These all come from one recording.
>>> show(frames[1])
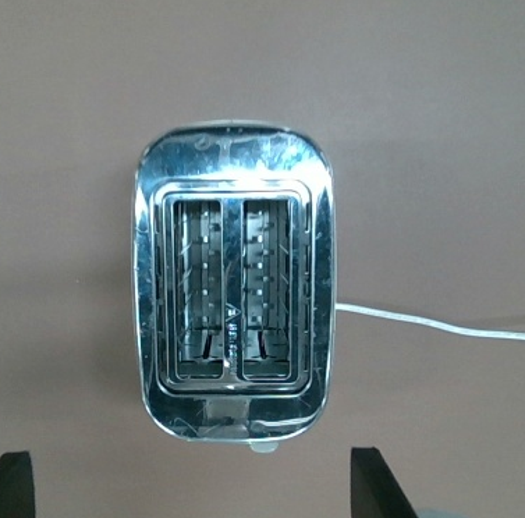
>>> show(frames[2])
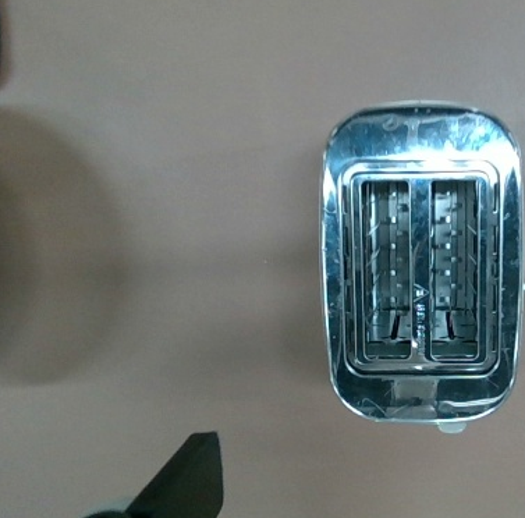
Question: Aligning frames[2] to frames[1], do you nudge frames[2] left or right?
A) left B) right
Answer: A)

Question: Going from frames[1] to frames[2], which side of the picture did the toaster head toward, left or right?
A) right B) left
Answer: A)

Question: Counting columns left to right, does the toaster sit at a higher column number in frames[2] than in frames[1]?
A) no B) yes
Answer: B)

